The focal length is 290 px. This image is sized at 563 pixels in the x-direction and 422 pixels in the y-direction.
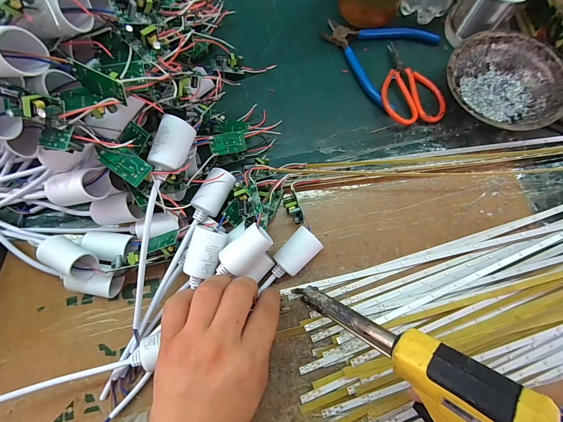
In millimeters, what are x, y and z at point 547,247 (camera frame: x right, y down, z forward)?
(269, 37, 288)

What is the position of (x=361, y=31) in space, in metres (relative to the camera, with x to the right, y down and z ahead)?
(0.103, -0.232, 0.368)

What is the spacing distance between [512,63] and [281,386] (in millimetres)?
451

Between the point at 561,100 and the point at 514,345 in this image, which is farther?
the point at 561,100

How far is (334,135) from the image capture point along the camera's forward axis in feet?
1.11

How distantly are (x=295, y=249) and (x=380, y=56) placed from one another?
28.1cm

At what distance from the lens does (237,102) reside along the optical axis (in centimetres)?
34.7

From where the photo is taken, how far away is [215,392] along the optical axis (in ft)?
0.62

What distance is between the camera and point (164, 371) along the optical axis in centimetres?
20.6

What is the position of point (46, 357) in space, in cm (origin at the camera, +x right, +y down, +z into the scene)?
(-22.1, 13.8, 26.8)

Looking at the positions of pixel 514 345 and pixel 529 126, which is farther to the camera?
pixel 529 126

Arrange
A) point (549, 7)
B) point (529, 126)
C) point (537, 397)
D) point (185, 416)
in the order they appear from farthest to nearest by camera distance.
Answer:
1. point (549, 7)
2. point (529, 126)
3. point (185, 416)
4. point (537, 397)

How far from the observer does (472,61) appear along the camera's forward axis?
0.35 metres

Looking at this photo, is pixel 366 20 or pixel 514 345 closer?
pixel 514 345

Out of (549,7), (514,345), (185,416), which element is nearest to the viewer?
(185,416)

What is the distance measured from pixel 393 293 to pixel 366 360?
6.9 cm

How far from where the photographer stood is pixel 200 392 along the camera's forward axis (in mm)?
190

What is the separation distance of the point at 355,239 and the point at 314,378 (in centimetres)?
13.9

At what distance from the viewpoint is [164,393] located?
202 mm

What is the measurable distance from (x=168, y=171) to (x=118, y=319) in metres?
0.16

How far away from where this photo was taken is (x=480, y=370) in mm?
168

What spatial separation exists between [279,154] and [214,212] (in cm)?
11.0

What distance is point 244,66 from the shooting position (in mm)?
356
